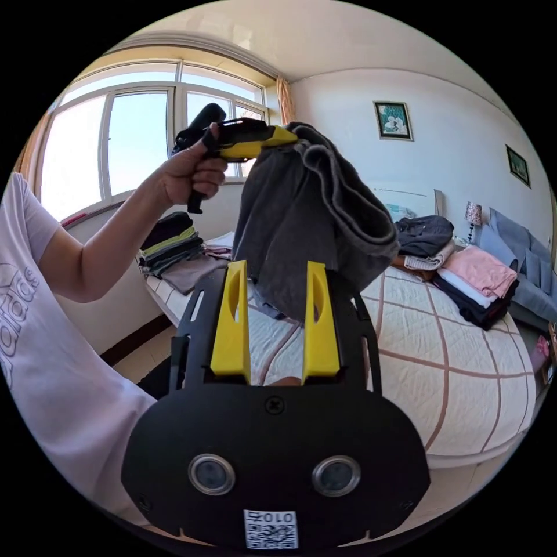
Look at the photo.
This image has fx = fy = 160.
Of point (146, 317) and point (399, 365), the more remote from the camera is point (146, 317).
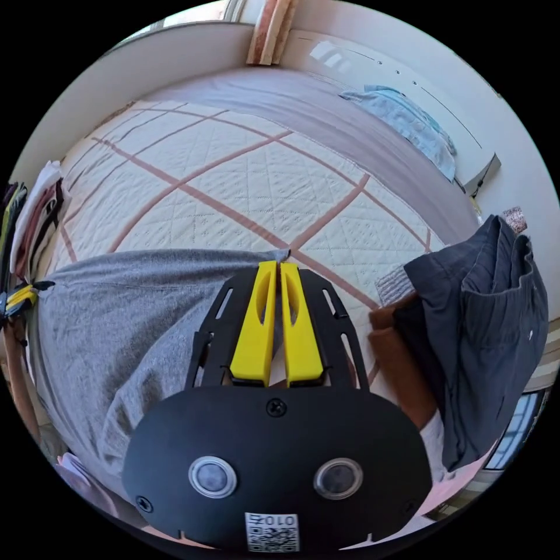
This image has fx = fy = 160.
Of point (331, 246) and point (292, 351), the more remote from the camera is point (331, 246).
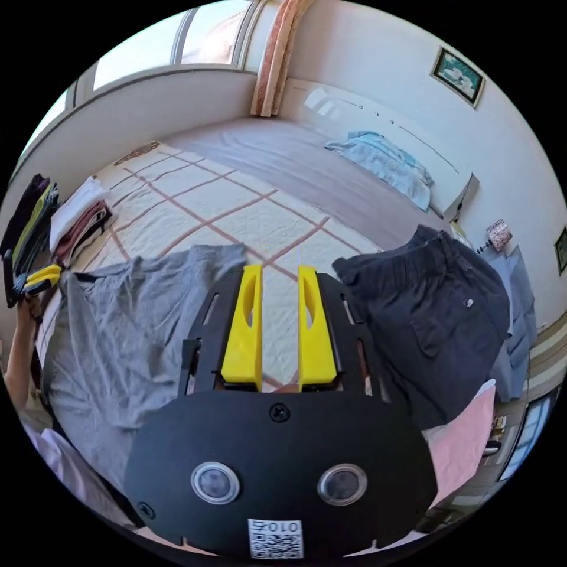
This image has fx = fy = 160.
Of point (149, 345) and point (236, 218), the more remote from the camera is point (236, 218).
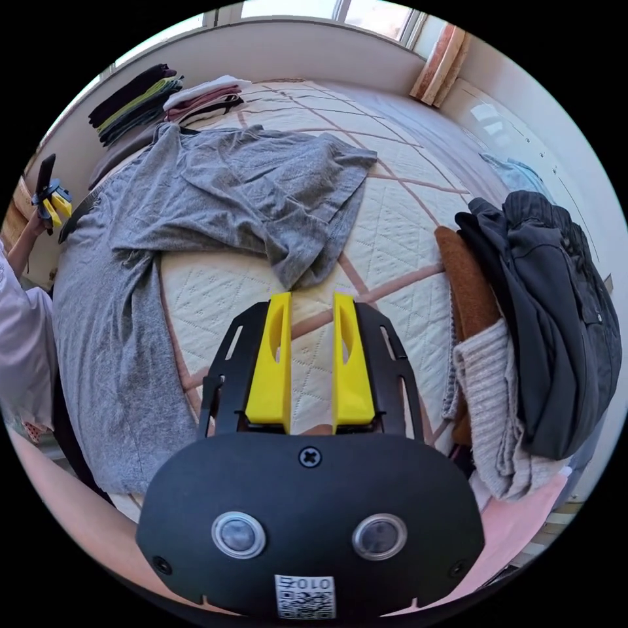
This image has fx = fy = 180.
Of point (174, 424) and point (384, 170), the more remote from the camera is point (384, 170).
